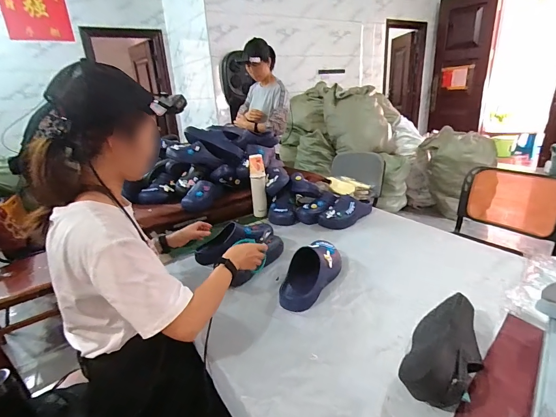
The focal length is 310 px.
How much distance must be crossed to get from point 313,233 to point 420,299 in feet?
1.766

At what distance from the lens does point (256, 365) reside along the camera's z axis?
65.0cm

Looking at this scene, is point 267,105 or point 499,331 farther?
point 267,105

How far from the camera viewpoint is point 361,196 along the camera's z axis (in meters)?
2.183

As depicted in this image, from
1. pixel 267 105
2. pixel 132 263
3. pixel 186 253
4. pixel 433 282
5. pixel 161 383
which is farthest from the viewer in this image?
pixel 267 105

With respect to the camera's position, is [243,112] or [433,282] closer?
[433,282]

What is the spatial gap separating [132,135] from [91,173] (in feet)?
0.426

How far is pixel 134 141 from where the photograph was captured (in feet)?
2.518

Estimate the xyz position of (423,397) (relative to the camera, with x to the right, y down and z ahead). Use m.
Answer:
(0.247, 0.323, 0.532)

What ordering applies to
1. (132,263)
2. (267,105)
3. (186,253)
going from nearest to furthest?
1. (132,263)
2. (186,253)
3. (267,105)

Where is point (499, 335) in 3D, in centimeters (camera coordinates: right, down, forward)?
(51.5, 29.6, 72.5)

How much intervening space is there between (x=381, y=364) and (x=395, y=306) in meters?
0.202

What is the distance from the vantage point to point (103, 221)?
61.9cm

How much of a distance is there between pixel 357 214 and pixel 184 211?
750 millimetres

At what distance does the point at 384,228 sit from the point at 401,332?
0.710 metres

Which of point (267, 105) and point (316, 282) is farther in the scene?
point (267, 105)

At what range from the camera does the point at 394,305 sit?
0.822 m

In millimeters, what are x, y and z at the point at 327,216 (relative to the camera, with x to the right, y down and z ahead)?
(207, 32, 1317)

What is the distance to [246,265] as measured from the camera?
32.76 inches

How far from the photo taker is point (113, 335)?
712 mm

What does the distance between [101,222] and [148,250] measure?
10.3 centimetres

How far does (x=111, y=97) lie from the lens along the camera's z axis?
69.2 cm

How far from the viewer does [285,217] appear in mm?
1378
